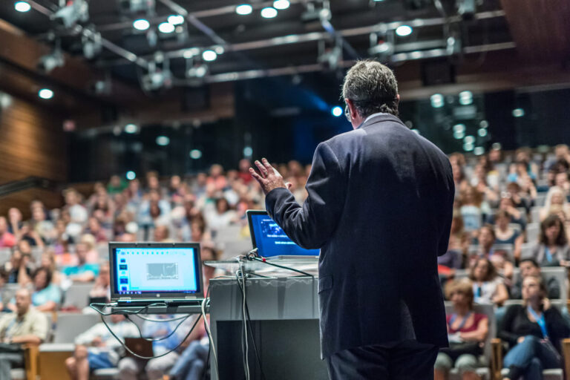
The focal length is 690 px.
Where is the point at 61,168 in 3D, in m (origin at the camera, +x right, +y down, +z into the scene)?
(-4.06, -0.40, 12.43)

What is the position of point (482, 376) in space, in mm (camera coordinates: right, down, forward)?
(1226, 1161, 4262)

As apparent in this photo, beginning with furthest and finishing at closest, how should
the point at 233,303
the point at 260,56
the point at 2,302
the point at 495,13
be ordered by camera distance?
the point at 260,56 → the point at 495,13 → the point at 2,302 → the point at 233,303

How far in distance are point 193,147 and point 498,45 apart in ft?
18.0

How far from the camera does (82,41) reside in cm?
905

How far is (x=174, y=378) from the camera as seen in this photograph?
4508 mm

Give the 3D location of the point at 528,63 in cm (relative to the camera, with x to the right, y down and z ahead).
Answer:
(364, -189, 1023)

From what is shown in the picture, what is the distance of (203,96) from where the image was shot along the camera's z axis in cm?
1238

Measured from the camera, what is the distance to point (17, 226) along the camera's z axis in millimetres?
9055

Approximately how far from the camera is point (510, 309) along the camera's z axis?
184 inches

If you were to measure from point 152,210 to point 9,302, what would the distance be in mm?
2682

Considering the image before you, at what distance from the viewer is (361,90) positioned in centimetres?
187

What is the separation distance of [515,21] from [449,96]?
2950 mm

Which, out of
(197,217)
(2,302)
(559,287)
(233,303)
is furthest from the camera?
(197,217)

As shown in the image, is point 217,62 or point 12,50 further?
point 217,62

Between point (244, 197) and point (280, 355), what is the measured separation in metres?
6.15

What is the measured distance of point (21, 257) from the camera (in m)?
7.24

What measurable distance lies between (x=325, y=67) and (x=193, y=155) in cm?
374

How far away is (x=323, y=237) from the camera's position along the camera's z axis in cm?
175

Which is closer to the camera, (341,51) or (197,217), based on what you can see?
(197,217)

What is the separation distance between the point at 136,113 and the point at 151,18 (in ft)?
16.3

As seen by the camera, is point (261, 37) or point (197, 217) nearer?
point (197, 217)

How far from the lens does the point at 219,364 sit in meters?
2.42
